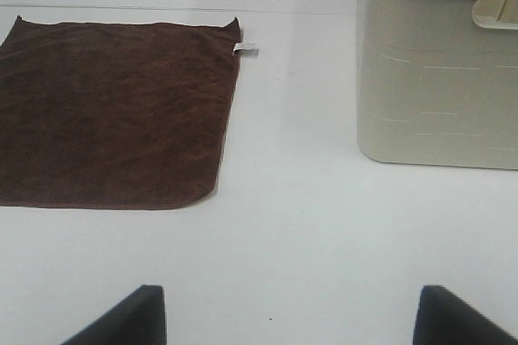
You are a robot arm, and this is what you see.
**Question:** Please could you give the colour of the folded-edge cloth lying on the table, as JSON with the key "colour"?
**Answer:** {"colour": "brown"}

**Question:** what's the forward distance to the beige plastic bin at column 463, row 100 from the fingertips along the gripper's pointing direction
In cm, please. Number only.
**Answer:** 25.4

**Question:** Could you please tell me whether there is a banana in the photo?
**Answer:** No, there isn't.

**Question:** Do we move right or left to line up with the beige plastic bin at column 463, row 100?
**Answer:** right

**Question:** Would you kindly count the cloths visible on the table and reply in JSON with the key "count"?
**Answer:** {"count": 1}

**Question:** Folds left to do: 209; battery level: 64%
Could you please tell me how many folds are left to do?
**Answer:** There are 209 folds left to do.

